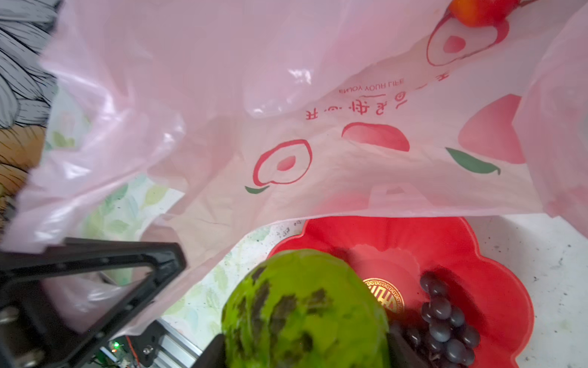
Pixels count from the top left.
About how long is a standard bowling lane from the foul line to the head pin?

It is 60 feet, or about 18.3 metres, from the foul line to the head pin.

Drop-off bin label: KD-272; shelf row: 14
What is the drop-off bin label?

KD-272

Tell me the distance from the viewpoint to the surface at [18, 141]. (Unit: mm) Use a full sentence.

Measured from the camera, the surface at [18, 141] is 494 mm away.

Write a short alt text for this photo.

Gripper view of fruit, a red dish and a pink bag

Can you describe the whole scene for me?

A wrist or gripper camera looks down on a pink plastic bag printed with fruit pictures, held open across the view. Below it is a red dish with dark, round, grape-like pieces in it, and a green fruit-like object with dark patches is at the bottom of the view. The surface underneath has a pale leafy pattern on part of it, and a small orange-red object shows at the top.

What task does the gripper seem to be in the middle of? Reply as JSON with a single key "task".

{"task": "moving fruit between a red dish and a pink plastic bag"}

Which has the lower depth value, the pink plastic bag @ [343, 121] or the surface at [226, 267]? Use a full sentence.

Measured from the camera, the closer of the pink plastic bag @ [343, 121] and the surface at [226, 267] is the pink plastic bag @ [343, 121].

